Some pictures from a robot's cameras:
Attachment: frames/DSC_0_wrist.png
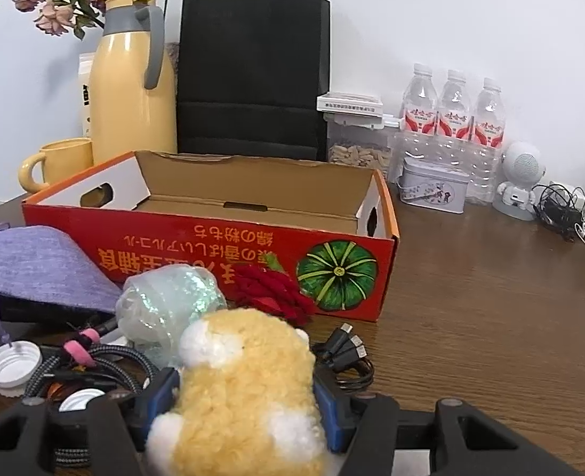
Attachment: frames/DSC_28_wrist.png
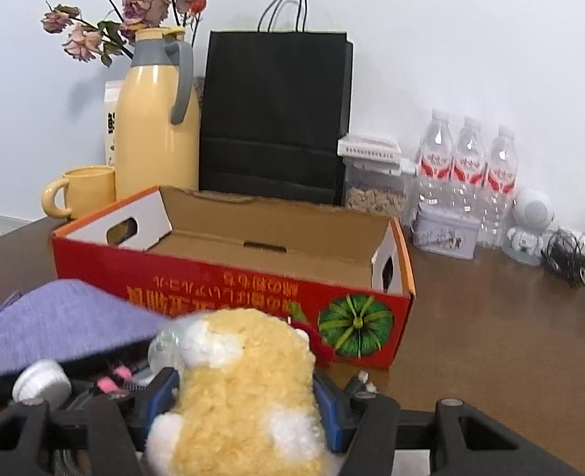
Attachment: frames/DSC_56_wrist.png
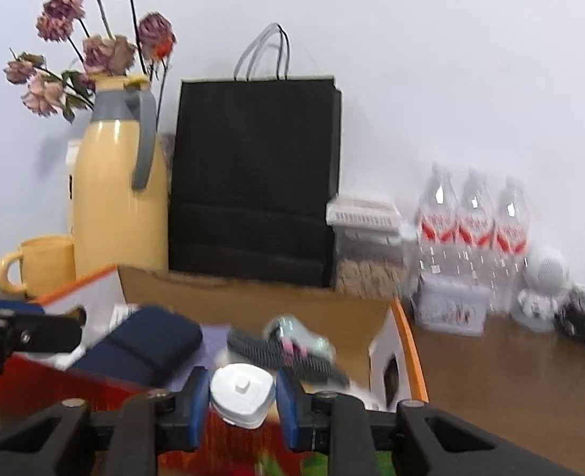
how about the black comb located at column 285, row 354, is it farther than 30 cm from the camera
Nope.
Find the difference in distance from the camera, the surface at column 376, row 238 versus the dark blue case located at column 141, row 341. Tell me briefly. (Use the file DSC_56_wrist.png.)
22.3 cm farther.
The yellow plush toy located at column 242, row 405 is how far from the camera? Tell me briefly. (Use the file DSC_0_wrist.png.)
About 9.6 cm from the camera.
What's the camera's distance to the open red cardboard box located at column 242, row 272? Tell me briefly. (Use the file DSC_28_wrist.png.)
Close to 29.9 cm.
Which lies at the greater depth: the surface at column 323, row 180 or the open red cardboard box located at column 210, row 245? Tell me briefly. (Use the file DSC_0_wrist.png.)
Farther: the surface at column 323, row 180
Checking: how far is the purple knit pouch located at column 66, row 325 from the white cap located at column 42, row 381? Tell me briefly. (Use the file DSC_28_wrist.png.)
Around 6.5 cm.
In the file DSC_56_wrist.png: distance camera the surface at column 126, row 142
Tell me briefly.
About 47.2 cm from the camera.
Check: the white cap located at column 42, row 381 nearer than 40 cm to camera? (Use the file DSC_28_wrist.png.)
Yep.
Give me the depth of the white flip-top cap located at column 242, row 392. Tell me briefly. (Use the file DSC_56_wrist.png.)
12.9 cm, roughly.
